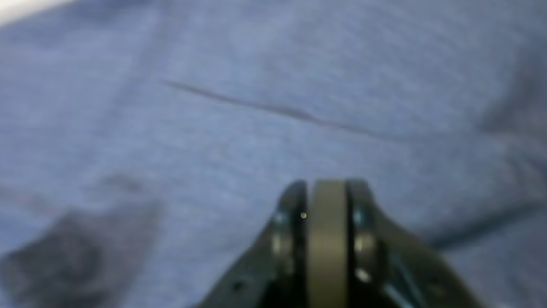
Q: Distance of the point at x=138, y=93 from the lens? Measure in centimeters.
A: ~34.3 centimeters
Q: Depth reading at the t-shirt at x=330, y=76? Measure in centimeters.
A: ~27.3 centimeters
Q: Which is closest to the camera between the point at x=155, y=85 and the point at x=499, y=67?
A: the point at x=499, y=67
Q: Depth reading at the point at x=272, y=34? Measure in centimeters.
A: ~30.3 centimeters
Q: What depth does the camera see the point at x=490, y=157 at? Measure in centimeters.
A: ~21.1 centimeters
